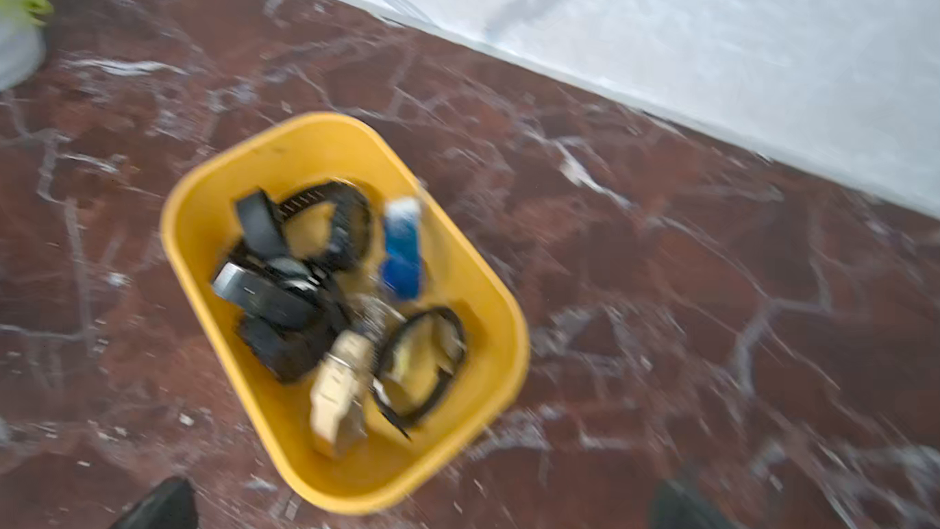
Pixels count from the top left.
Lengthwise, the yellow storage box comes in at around 0.251 metres.
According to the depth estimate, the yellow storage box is 0.379 metres from the camera.
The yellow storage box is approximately 0.167 metres in width.
